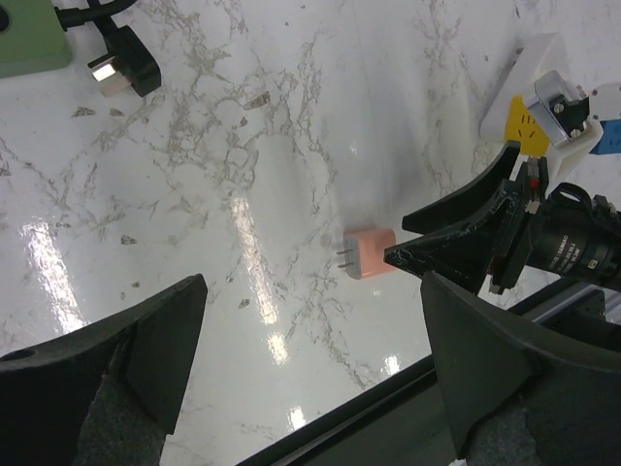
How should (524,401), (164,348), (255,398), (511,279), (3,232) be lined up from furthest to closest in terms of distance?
(255,398), (511,279), (3,232), (164,348), (524,401)

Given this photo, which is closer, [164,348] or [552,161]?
[164,348]

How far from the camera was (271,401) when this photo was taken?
0.343m

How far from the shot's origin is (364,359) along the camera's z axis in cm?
38.9

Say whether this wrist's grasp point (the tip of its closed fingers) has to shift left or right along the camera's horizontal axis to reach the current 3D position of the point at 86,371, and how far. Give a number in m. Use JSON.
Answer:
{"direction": "left", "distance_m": 0.043}

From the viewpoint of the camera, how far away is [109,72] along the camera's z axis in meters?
0.245

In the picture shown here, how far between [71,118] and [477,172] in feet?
1.313

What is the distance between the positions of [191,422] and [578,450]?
311 mm

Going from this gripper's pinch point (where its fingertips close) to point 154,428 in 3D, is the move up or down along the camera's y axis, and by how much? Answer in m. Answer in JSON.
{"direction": "down", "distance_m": 0.034}

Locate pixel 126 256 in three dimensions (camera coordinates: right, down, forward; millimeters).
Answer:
(-138, 16, 275)

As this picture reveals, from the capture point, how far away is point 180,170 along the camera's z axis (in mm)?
287

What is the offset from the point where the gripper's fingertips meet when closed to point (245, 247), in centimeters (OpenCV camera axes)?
(-5.7, -0.8, 16.8)

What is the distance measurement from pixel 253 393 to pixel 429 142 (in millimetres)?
303

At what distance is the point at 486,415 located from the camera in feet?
0.301

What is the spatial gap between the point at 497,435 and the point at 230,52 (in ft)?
0.991

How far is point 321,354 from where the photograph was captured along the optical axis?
0.364 m

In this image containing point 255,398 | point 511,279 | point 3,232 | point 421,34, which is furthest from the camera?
point 421,34

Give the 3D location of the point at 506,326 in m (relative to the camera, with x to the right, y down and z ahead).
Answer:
(0.045, 0.022, 0.090)

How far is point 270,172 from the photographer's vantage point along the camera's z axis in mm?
321

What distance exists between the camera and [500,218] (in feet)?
0.838

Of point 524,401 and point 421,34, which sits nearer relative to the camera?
point 524,401

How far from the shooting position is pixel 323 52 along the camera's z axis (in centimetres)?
33.4

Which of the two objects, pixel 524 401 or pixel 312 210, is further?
pixel 312 210

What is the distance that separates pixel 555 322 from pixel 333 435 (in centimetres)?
36.4

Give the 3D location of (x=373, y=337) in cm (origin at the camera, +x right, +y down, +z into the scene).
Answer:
(5.8, 10.6, 39.1)

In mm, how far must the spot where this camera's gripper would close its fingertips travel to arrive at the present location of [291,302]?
199

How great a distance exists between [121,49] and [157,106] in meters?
0.048
